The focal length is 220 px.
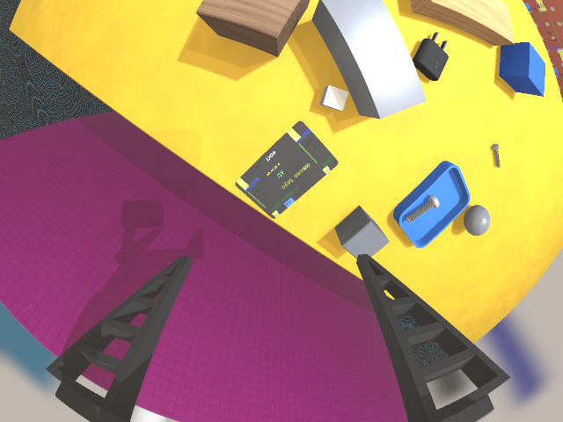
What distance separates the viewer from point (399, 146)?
18.6 centimetres

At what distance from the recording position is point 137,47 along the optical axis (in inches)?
5.41

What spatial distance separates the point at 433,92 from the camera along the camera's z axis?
159 mm

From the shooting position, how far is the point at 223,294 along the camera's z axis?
1.455 feet

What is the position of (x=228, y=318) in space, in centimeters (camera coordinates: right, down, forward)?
(-10.8, 22.0, 40.1)

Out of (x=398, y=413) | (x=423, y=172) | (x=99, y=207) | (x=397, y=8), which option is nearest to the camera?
(x=397, y=8)

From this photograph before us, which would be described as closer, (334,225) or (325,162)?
(325,162)

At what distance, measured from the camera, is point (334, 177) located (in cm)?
20.2

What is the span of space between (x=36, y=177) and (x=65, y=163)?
0.313 ft

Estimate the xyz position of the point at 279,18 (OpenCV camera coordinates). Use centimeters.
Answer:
(-0.1, -11.5, 9.5)

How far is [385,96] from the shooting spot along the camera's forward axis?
127 millimetres

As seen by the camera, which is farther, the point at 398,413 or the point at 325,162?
the point at 398,413

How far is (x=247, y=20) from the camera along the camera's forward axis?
9.6 centimetres

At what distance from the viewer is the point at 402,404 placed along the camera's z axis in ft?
1.465

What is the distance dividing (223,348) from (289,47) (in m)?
0.450

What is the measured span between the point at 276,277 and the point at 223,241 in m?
0.186

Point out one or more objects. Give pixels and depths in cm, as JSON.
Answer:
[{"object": "bolt", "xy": [423, 208], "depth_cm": 20.3}, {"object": "card", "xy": [287, 170], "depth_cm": 19.9}, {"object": "charger", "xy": [431, 58], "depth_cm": 13.1}, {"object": "cube", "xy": [361, 234], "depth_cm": 18.9}, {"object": "block", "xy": [333, 98], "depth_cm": 15.4}]

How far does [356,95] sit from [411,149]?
0.272 ft
